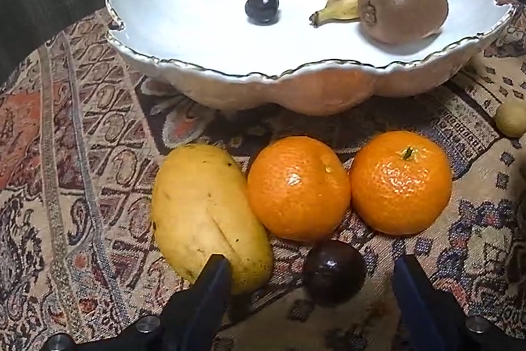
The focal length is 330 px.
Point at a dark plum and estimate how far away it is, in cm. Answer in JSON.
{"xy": [333, 271], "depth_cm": 12.4}
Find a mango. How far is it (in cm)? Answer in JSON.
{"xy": [208, 214], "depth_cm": 12.9}
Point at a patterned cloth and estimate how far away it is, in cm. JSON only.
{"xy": [47, 187], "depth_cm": 17.2}
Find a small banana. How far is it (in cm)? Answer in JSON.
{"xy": [340, 7], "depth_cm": 22.5}
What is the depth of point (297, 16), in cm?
24.7
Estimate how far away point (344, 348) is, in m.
0.124
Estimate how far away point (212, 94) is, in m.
0.140
